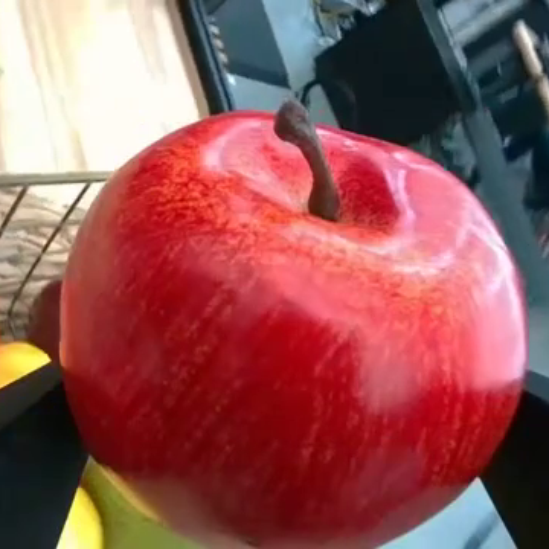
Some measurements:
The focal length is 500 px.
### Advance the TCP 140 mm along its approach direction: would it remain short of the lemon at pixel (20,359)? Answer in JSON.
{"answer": false}

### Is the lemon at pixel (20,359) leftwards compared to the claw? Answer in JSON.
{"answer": true}

